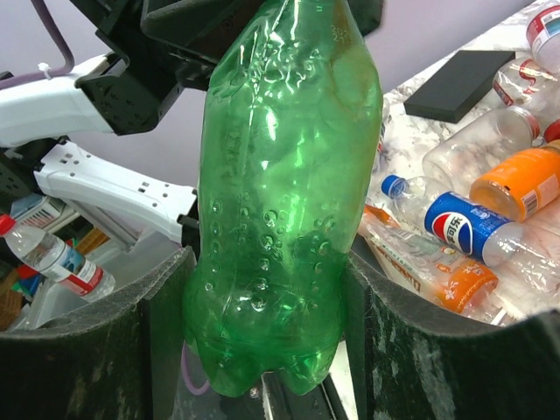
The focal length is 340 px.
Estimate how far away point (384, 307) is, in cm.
8.5
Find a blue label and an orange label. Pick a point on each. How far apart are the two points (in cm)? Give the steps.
Blue label: at (464, 223), depth ~ 35.3 cm
Orange label: at (529, 174), depth ~ 35.4 cm
Difference across the image ~ 8.7 cm
Depth difference = 35.4 - 35.3 = 0.1 cm
Total distance = sqrt(difference across the image**2 + depth difference**2) = sqrt(8.7**2 + 0.1**2) = 8.7 cm
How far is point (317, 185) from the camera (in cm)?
11.1
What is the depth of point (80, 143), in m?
0.646
